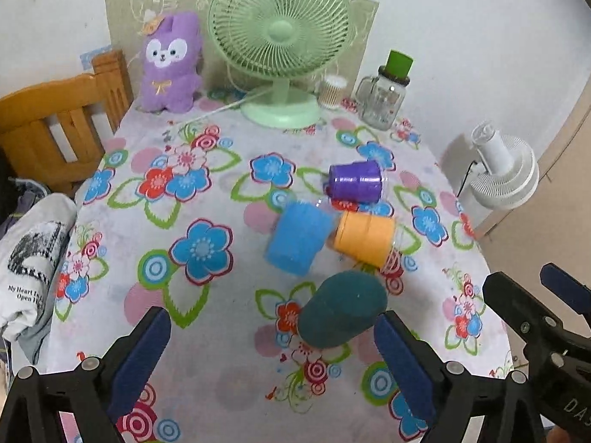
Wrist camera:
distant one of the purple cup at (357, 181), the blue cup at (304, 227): purple cup
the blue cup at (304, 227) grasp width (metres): 0.060
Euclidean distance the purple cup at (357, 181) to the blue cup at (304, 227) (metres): 0.129
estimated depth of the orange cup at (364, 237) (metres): 0.310
